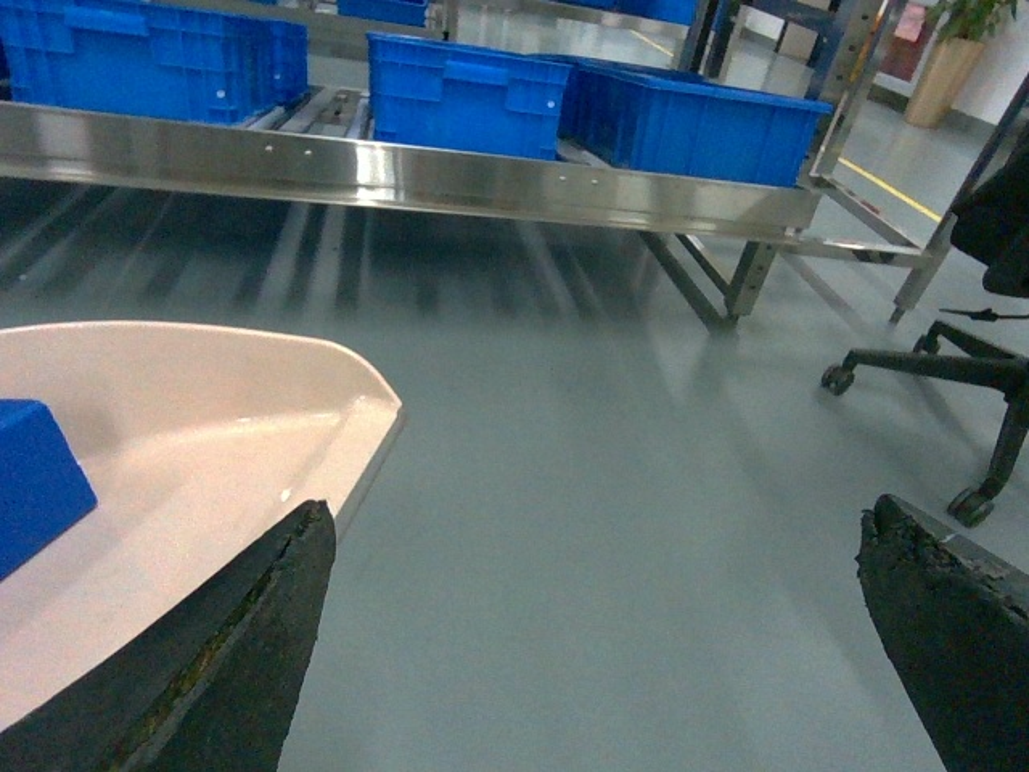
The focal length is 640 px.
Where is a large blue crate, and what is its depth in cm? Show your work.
Location: (441, 95)
Endpoints: (369, 85), (559, 112)
Size in pixels = √((559 - 369)² + (112 - 85)²) = 192 px
True size ≈ 32.1 cm
Distance = focal length × true size / size in pixels = 640 × 32.1 / 192 = 107.0 cm
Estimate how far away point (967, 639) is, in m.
0.076
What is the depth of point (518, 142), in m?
1.135
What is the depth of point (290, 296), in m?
1.378
